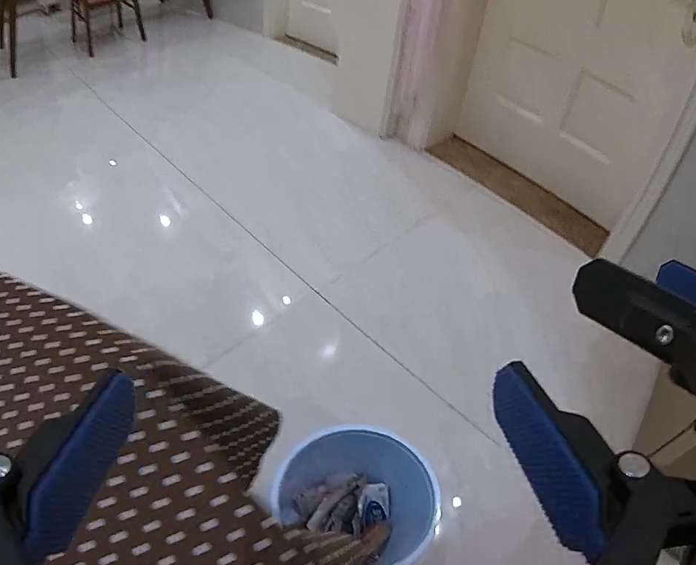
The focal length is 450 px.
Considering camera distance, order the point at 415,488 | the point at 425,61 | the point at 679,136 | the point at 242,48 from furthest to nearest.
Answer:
the point at 242,48 > the point at 425,61 > the point at 679,136 > the point at 415,488

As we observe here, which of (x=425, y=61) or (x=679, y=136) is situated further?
(x=425, y=61)

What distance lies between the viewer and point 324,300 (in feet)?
3.88

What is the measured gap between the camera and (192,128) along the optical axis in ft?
5.50

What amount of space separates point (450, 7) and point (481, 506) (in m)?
1.49

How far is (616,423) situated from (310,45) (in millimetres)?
2462

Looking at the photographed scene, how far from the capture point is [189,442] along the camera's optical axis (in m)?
0.19

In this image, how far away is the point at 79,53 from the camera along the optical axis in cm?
218.6

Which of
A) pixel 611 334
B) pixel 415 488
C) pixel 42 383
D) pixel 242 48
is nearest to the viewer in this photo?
pixel 42 383

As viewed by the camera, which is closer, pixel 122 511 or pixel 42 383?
pixel 122 511

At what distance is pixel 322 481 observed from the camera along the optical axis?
0.74m

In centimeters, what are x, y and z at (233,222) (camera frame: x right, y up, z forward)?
(-34.6, 17.8, 133.2)

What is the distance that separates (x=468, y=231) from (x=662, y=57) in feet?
3.03

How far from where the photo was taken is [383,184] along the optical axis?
156.2 cm

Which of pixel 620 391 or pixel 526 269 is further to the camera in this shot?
pixel 526 269

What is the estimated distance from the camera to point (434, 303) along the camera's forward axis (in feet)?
4.02

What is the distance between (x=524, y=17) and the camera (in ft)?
4.45

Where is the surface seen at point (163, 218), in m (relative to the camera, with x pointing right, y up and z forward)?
(-0.568, 0.192, 1.307)

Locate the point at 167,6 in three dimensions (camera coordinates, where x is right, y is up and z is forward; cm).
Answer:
(-141.5, 217.4, 290.0)

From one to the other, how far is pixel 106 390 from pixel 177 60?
2548mm

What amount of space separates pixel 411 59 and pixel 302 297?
0.97 m

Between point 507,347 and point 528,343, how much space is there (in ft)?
0.23

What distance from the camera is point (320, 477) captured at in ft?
2.42
